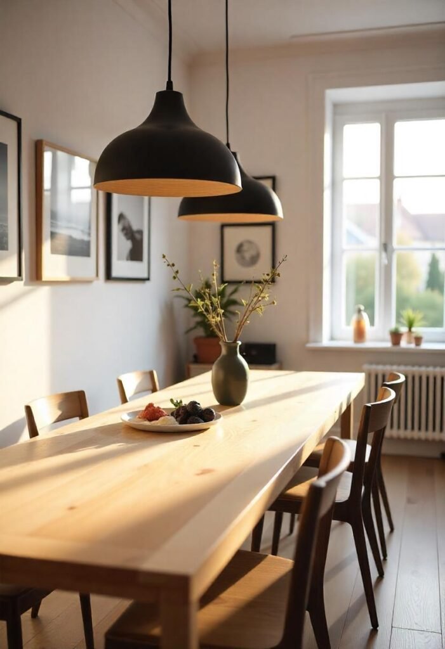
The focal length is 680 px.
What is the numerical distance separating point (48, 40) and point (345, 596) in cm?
282

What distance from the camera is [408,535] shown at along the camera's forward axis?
3.34 metres

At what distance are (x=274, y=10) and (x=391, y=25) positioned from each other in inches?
33.0

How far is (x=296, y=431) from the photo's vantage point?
7.27 ft

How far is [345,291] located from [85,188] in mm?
2450

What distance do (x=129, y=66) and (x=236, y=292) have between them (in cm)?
180

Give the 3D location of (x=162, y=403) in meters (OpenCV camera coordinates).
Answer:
(-0.24, 0.32, 2.75)

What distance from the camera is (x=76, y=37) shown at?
351 cm

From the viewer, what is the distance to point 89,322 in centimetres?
371

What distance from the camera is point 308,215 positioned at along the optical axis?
16.4ft

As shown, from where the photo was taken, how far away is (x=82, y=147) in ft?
11.7

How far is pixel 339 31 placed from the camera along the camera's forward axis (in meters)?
4.68

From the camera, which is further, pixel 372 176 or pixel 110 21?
pixel 372 176

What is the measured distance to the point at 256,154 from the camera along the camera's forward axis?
16.7ft

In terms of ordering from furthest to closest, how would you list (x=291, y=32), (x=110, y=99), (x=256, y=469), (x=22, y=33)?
(x=291, y=32), (x=110, y=99), (x=22, y=33), (x=256, y=469)

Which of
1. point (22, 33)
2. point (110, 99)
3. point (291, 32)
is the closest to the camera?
point (22, 33)

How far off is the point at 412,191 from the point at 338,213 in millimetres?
579

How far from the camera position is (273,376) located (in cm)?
355

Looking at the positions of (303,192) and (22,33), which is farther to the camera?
(303,192)

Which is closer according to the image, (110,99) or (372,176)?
(110,99)

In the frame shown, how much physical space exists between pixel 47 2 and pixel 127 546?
9.34 feet

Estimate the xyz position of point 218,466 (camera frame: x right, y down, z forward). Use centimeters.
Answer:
(-1, 37, 178)

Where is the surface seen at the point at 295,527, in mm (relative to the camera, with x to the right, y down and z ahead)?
(378, 1054, 3514)
